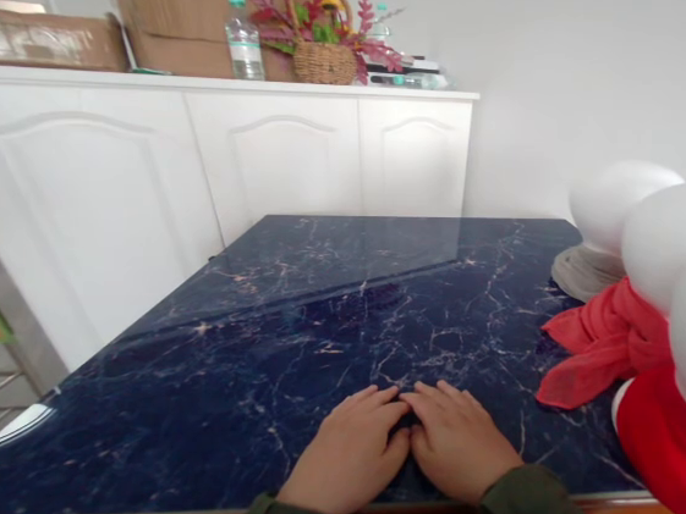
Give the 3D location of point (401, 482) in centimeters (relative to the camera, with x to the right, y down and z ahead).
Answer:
(5.3, 25.2, 34.7)

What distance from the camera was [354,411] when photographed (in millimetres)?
376

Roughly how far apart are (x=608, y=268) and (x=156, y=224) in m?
0.991

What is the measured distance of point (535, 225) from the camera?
925 mm

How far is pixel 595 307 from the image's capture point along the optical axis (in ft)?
1.595

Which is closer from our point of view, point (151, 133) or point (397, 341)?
point (397, 341)

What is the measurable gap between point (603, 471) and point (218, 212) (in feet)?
3.275

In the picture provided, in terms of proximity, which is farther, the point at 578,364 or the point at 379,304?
the point at 379,304

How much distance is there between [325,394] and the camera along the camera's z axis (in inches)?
17.75

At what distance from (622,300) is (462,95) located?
99.7cm

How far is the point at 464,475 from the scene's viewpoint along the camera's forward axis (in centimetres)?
30.5

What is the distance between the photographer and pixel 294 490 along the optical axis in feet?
1.055

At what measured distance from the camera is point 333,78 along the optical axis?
35.77 inches

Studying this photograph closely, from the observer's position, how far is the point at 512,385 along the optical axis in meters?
0.425

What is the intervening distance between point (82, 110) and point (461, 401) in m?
0.956

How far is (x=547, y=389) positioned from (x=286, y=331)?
344 millimetres

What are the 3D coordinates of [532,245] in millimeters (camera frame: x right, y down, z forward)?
(428, -31, 801)

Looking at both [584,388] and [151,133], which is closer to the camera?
[584,388]

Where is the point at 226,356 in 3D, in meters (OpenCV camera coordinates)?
(-0.132, 0.157, 0.534)

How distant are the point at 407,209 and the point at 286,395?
94.3 cm

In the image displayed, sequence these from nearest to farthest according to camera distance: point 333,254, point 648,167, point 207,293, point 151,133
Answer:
point 648,167
point 207,293
point 333,254
point 151,133

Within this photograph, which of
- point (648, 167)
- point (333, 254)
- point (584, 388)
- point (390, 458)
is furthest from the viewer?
point (333, 254)

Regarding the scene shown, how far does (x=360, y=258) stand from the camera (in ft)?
2.592
